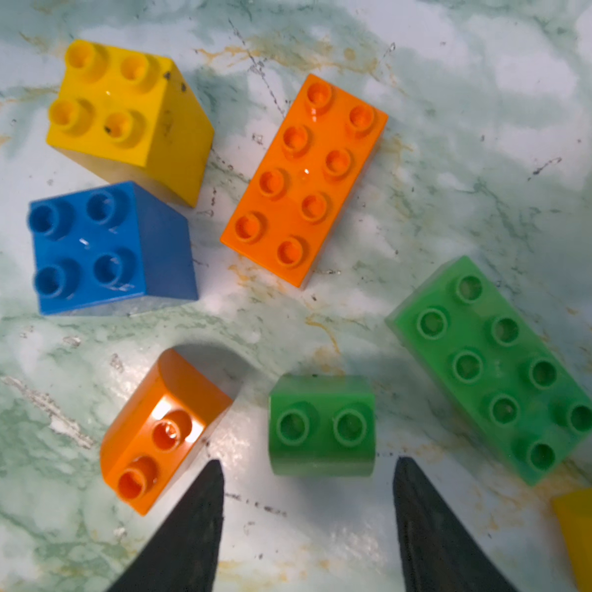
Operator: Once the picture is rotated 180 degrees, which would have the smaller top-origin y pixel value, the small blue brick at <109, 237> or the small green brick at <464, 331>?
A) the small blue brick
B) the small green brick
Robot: B
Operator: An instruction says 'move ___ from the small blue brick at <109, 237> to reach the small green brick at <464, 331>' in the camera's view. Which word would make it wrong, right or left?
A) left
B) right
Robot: A
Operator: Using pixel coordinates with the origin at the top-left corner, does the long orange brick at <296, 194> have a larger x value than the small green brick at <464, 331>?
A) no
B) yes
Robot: A
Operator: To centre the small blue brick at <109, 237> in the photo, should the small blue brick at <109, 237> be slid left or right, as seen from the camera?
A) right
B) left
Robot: A
